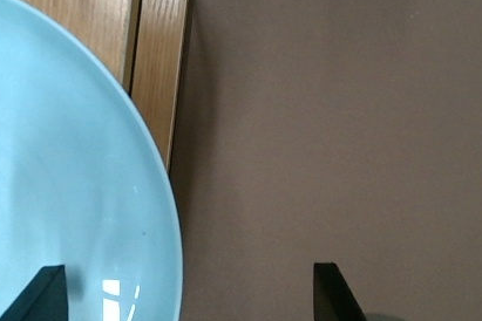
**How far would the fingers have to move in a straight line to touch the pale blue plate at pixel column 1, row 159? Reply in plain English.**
Measured at the fingertips, my distance to the pale blue plate is 3.1 inches.

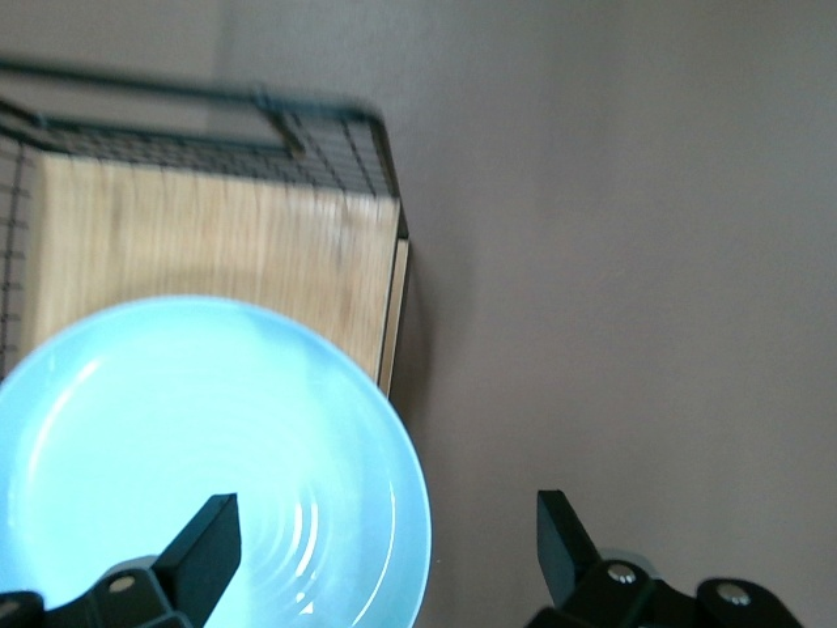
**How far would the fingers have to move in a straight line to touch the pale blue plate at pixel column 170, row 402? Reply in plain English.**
Measured at the fingertips, my distance to the pale blue plate is 4.1 inches.

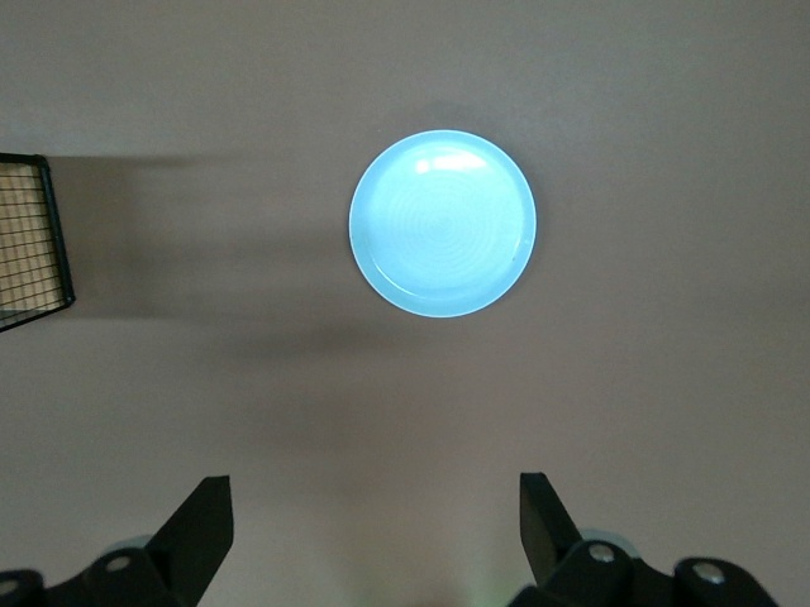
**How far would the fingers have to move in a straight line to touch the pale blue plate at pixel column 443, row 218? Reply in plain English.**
Measured at the fingertips, my distance to the pale blue plate is 14.5 inches.

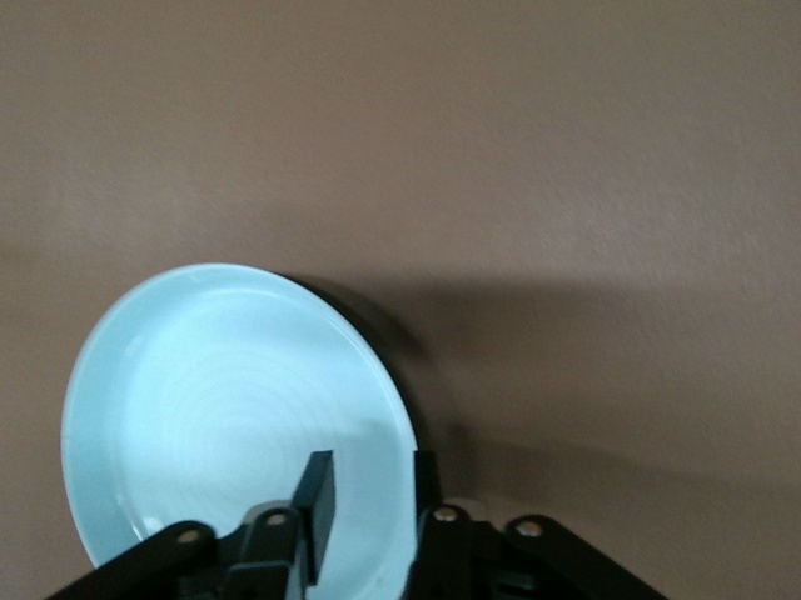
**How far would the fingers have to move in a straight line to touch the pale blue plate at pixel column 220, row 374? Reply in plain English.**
Measured at the fingertips, my distance to the pale blue plate is 4.2 inches.

